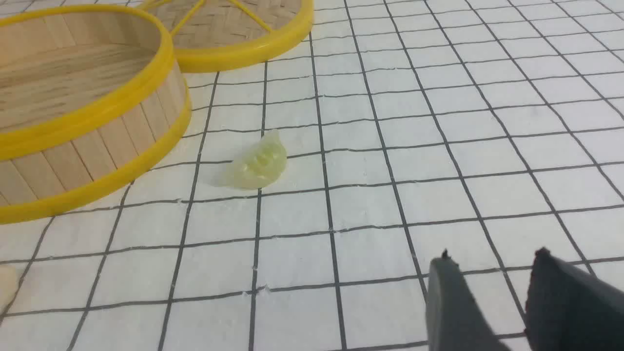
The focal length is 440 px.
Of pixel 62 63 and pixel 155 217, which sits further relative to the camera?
pixel 62 63

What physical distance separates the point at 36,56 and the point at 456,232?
0.42 m

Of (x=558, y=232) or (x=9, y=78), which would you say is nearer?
(x=558, y=232)

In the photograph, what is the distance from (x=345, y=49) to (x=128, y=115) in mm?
240

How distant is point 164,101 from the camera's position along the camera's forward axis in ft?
1.13

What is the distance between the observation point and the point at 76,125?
28.9 cm

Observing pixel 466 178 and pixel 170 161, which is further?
pixel 170 161

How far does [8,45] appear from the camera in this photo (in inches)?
16.40

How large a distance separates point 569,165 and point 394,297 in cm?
17.0

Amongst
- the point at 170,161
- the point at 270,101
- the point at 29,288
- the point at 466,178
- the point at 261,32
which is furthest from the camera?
the point at 261,32

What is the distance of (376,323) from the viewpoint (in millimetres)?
237

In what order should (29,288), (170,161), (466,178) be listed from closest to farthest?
(29,288) → (466,178) → (170,161)

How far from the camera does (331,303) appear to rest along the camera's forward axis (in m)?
0.25

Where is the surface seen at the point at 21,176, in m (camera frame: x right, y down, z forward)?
(-0.195, -0.005, 0.289)

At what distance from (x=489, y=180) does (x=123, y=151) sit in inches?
10.29

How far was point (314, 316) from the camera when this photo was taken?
0.797 ft

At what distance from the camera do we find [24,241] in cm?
29.8

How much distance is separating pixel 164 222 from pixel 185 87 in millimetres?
143

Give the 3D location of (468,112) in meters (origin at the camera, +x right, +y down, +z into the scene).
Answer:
(0.123, -0.059, 0.369)

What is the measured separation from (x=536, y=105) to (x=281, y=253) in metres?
0.25

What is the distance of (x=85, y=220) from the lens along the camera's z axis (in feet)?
1.01

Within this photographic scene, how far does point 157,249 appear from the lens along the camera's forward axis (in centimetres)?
28.5

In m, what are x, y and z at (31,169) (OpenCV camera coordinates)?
(-0.188, -0.009, 0.288)
